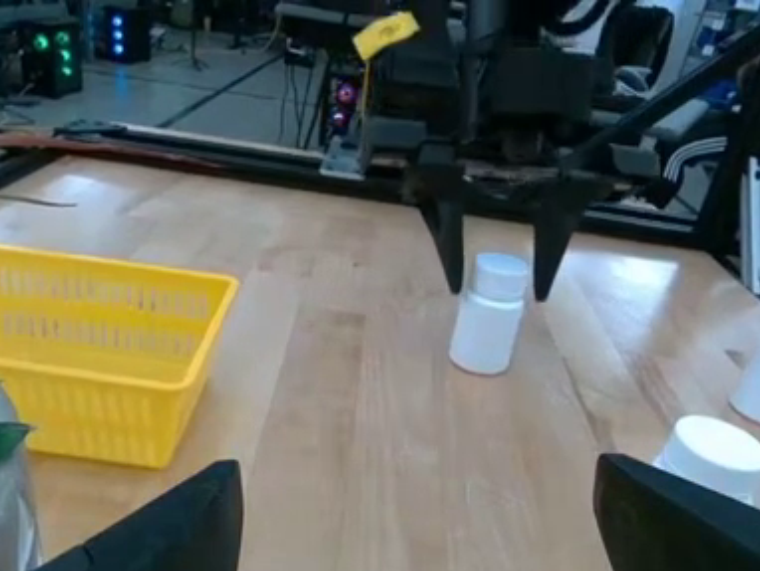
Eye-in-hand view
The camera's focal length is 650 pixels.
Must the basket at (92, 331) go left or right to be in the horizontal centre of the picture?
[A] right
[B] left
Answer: [A]
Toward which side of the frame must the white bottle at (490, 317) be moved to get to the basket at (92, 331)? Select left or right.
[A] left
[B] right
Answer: [A]
